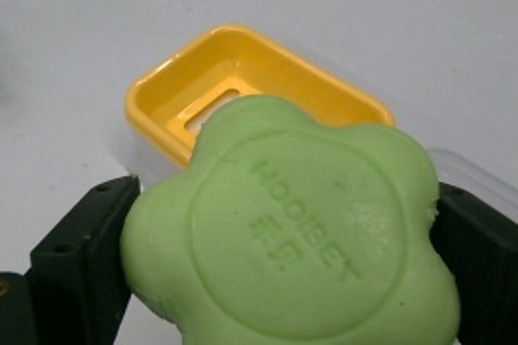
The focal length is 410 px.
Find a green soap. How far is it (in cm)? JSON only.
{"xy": [279, 256], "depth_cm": 6.8}
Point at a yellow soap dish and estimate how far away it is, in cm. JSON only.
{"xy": [232, 63], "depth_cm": 26.0}
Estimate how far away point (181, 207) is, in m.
0.07
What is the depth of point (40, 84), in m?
0.29
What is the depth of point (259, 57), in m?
0.25
